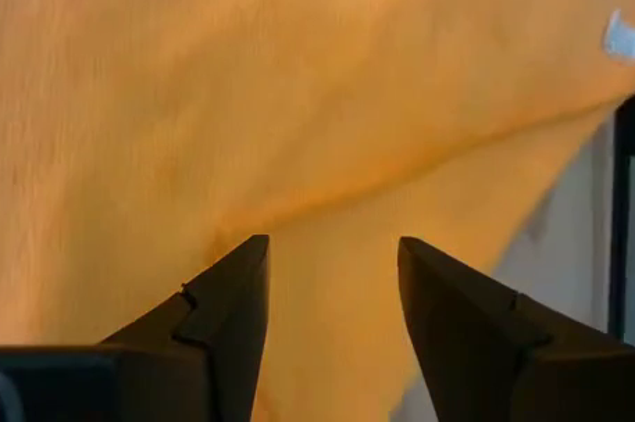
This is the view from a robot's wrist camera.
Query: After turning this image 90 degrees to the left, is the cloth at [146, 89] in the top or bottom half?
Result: bottom
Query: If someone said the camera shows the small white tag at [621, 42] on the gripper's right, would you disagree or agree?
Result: agree
